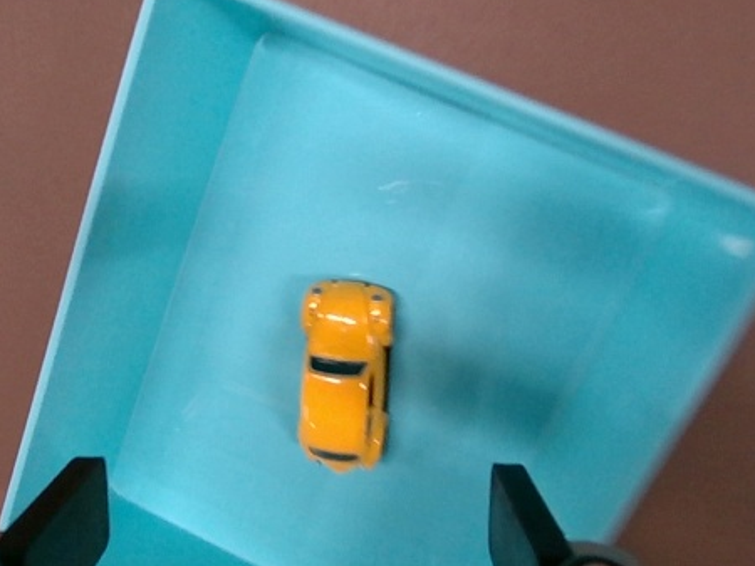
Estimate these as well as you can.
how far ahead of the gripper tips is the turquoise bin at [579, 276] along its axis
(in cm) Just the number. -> 16.6
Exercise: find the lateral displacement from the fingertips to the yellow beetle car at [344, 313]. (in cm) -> 1.2 to the right
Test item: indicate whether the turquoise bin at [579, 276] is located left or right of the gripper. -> right
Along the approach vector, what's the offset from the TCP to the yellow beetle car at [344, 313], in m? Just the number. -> 0.164
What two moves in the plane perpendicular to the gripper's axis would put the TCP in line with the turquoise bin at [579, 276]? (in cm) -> 13.0 to the right; 3.7 up
